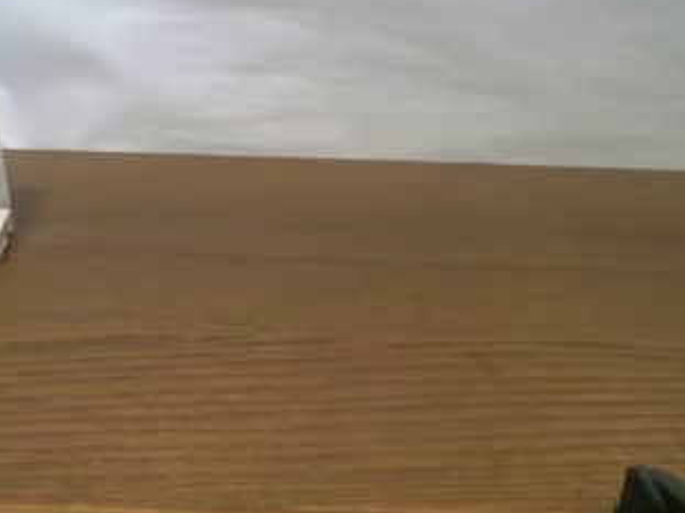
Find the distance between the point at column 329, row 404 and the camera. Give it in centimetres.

The depth is 36.1 cm.

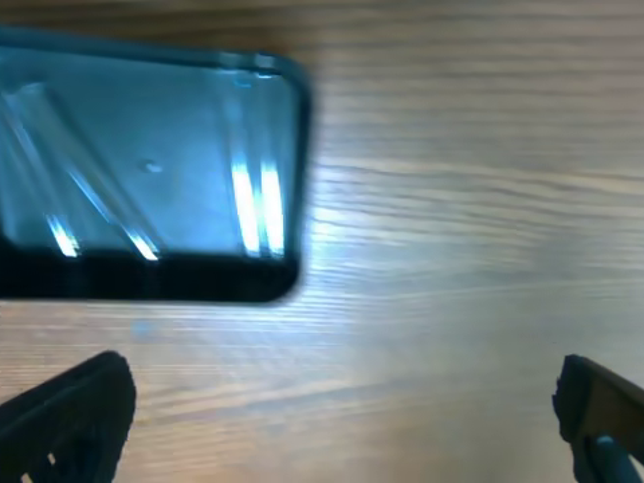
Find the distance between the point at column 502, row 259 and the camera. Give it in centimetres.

The depth is 30.3 cm.

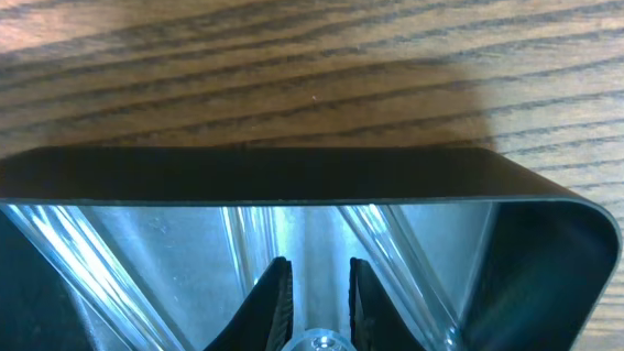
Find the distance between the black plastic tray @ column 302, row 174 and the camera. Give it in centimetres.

The depth is 9.3 cm.

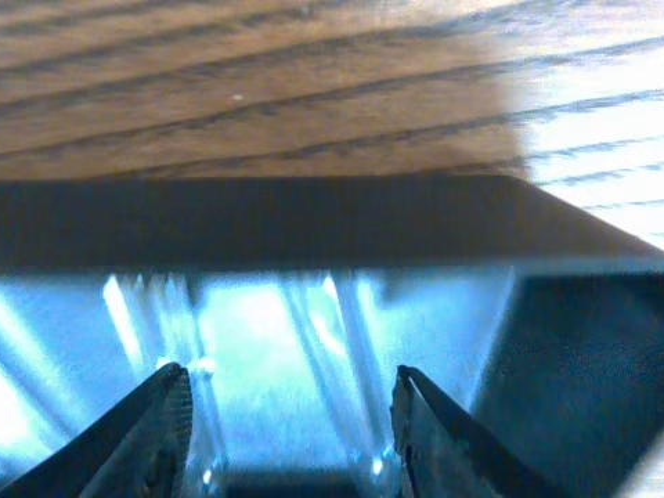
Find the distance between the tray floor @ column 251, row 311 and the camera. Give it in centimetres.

The depth is 11.5 cm.

